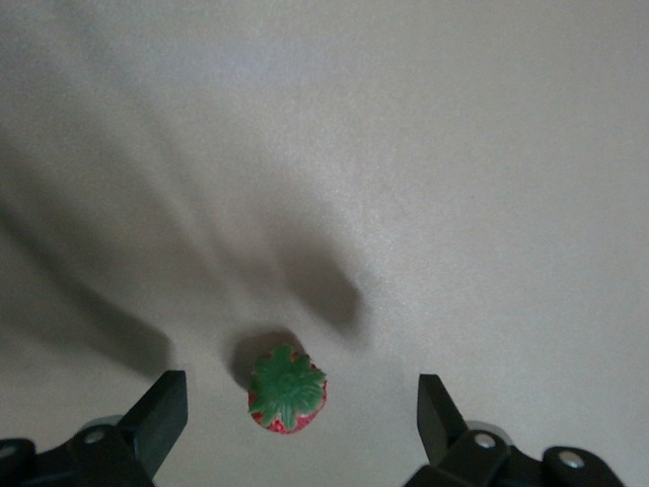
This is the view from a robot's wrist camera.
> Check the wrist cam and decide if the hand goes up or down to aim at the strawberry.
Up.
